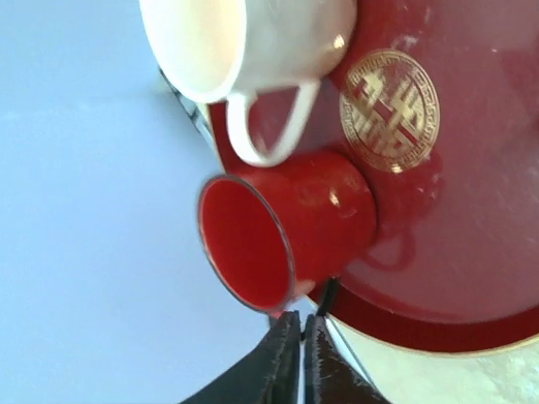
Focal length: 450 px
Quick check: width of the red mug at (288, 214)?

0.076 m

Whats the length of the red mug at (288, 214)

0.115 m

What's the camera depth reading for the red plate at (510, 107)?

0.217 m

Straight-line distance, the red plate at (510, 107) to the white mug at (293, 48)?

0.114 m

